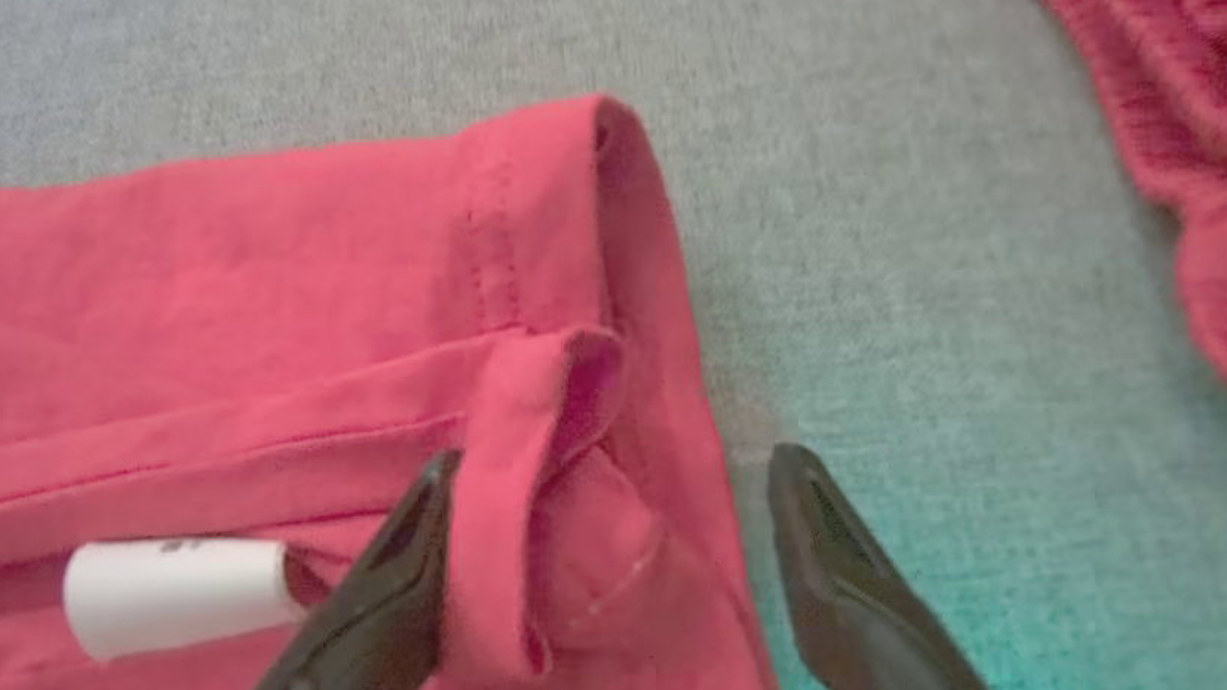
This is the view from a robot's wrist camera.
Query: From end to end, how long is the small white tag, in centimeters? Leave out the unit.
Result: 2.8
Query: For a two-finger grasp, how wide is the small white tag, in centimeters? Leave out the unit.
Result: 1.4
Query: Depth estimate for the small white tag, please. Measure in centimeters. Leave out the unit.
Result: 8.8
